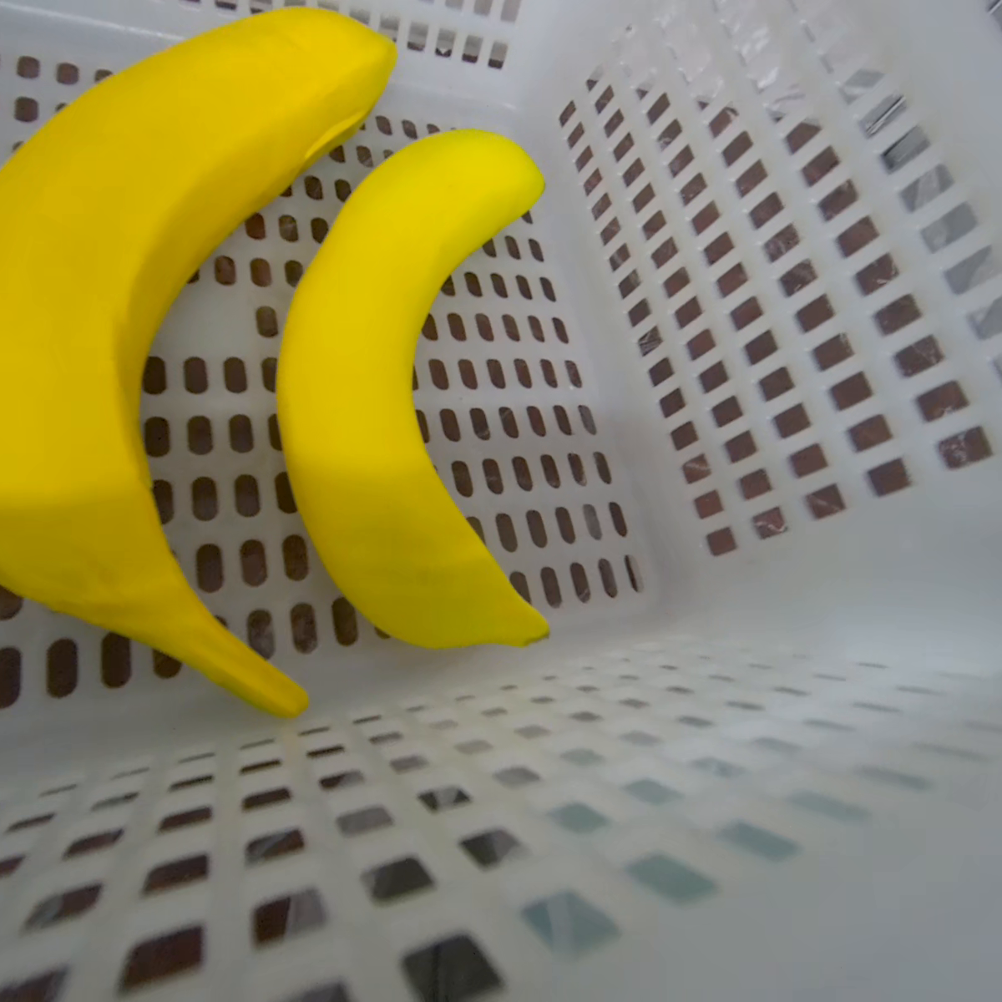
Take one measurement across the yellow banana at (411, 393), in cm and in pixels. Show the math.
Physical size: about 13.3 cm
Opposite edges: (409, 146), (414, 643)
Size in pixels = sqrt((414 - 409)^2 + (643 - 146)^2) = 497 px
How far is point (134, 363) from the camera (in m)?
0.119
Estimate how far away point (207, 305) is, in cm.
15.4
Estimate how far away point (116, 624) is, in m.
0.104
